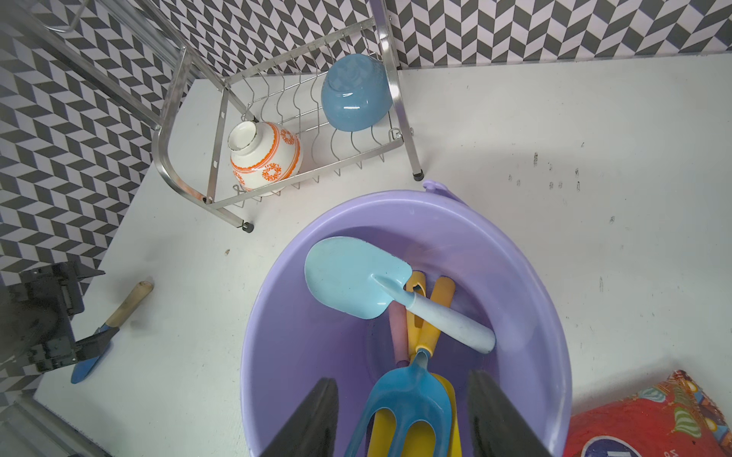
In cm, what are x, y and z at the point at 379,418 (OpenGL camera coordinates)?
(-0.6, -13.6, -20.8)

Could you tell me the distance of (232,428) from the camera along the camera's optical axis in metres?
0.35

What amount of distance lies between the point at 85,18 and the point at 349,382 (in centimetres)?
81.6

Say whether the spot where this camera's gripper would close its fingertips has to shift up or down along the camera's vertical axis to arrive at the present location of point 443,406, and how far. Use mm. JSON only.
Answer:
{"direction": "down", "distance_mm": 76}

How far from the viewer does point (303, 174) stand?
1.152 feet

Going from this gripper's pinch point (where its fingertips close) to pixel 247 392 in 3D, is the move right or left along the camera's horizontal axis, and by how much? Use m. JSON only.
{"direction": "left", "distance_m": 0.093}

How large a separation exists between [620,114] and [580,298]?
244 millimetres

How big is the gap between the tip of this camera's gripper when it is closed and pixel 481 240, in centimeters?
11.6

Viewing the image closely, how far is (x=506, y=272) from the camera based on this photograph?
17.6 cm

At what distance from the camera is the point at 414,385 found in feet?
0.72

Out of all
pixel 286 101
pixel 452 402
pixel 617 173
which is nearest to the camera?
pixel 452 402

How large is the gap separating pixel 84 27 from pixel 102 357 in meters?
0.59

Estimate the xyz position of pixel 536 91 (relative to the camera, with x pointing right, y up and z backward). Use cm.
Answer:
(22.6, 21.0, -38.3)

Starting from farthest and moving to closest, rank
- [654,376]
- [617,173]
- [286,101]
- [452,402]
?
[286,101]
[617,173]
[654,376]
[452,402]

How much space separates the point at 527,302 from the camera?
162mm

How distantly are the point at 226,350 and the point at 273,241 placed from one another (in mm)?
170

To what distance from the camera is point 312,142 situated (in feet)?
1.53

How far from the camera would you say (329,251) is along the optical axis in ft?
0.70

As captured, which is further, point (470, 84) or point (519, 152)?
point (470, 84)

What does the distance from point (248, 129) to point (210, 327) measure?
0.969 ft

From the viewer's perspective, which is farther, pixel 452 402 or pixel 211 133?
pixel 211 133

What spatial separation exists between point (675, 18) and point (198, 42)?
82.3 centimetres

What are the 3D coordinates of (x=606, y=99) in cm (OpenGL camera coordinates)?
(30.3, 18.3, -35.2)

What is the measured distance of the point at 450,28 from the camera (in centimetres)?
40.1

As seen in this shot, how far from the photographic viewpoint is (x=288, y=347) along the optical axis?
0.21 metres

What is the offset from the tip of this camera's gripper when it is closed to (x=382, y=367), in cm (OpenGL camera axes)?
(-0.6, -9.4, -21.4)

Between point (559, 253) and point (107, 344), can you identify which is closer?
point (559, 253)
